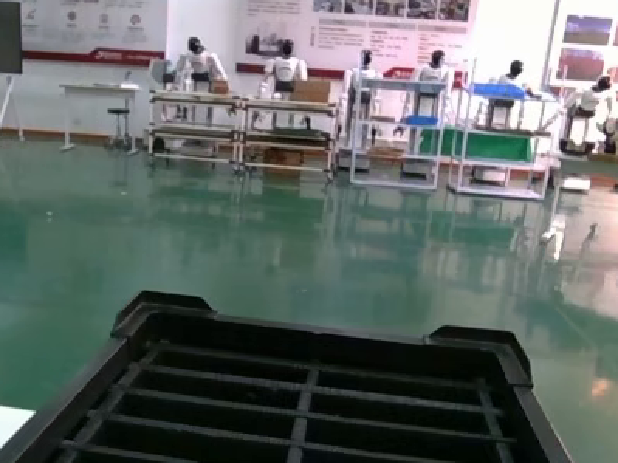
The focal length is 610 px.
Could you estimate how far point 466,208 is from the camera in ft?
17.345

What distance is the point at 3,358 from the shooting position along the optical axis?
2185 mm

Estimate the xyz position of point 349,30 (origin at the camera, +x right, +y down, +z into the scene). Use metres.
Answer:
(0.393, -2.025, 6.227)

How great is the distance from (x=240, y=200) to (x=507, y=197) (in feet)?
8.249

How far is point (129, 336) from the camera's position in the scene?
1.588ft

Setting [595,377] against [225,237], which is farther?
[225,237]

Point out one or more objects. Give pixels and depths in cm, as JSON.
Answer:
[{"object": "container", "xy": [304, 435], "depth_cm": 42.1}]

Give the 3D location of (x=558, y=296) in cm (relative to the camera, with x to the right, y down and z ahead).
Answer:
(136.3, 36.1, 343.2)

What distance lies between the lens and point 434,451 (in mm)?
429

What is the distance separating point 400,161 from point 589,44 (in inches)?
80.89

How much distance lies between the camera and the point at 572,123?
5.247 metres

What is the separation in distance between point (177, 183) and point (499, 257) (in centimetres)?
271.7

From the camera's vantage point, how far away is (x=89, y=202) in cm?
441.9

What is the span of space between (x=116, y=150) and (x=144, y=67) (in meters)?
0.924

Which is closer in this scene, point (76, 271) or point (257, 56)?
point (76, 271)

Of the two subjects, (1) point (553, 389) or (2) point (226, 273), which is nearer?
(1) point (553, 389)

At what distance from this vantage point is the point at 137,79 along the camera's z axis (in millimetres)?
6333

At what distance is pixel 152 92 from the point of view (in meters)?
5.959
